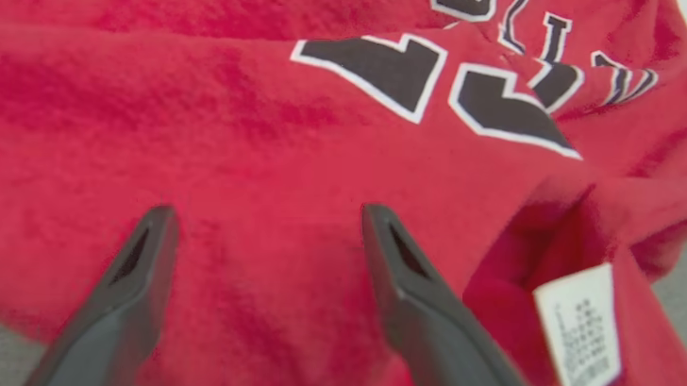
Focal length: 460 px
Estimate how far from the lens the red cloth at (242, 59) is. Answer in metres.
Somewhere near 0.125 metres.
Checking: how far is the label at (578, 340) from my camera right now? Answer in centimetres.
The camera is 11.0 centimetres from the label at (578, 340).
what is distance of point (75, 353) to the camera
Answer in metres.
Close to 0.064 metres.
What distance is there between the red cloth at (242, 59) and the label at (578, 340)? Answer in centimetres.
Estimated: 10.7 centimetres.
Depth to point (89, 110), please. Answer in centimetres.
Roughly 11.3 centimetres from the viewpoint.
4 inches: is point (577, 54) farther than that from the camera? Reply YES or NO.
YES
